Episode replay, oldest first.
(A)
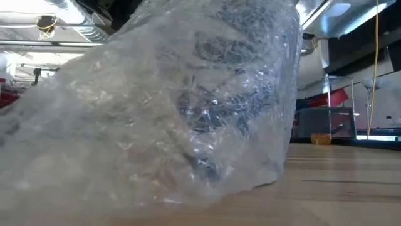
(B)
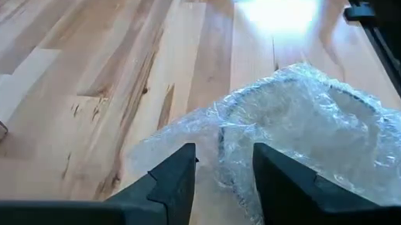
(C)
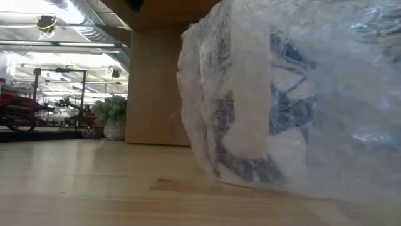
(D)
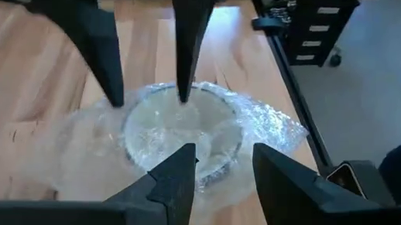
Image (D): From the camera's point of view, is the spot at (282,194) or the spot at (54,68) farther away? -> spot at (54,68)
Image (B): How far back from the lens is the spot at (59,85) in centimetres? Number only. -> 28.0
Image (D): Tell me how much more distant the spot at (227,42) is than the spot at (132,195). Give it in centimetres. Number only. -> 35.0
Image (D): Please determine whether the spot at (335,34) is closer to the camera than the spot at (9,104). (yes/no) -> no
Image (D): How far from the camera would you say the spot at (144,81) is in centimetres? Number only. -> 34.9
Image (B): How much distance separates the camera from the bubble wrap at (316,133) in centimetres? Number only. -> 14.5
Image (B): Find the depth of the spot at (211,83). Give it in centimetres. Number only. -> 27.7
